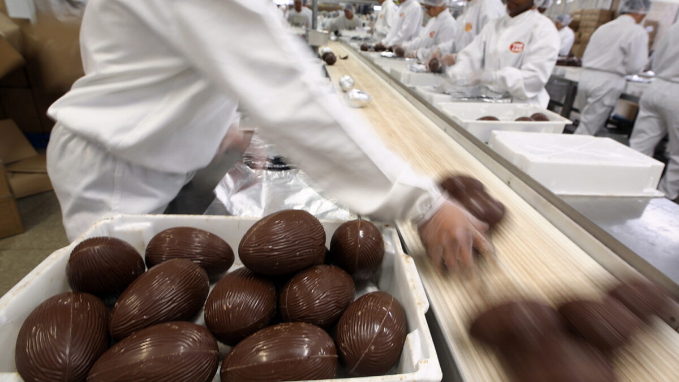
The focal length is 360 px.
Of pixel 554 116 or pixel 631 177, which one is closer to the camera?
pixel 631 177

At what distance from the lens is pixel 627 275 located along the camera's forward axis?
680mm

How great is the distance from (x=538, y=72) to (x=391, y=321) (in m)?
2.86

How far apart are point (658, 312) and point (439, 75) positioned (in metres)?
2.72

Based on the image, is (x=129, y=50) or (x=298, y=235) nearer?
(x=298, y=235)

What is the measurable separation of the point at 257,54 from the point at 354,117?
21 centimetres

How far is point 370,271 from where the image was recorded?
2.25 ft

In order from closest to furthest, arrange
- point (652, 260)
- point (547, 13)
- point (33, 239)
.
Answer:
point (652, 260) < point (33, 239) < point (547, 13)

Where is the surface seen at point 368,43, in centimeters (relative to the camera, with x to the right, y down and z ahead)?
(48, -245, 591)

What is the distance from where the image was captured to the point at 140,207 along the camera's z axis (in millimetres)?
982

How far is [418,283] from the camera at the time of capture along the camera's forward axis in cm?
59

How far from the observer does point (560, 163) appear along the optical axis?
48.6 inches

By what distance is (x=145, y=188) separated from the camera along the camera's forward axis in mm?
991

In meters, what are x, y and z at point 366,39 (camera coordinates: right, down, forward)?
(0.49, -2.77, 6.52)

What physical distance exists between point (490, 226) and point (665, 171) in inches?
151

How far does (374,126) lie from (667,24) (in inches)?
262

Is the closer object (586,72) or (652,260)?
(652,260)

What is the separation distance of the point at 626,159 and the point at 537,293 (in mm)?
1024

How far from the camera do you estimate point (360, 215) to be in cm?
81

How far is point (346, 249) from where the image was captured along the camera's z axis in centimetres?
67

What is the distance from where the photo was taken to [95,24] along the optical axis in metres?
0.82

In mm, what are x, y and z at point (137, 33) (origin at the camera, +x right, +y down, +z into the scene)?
(-443, -345, 782)

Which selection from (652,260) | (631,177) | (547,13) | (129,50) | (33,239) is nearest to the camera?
(129,50)
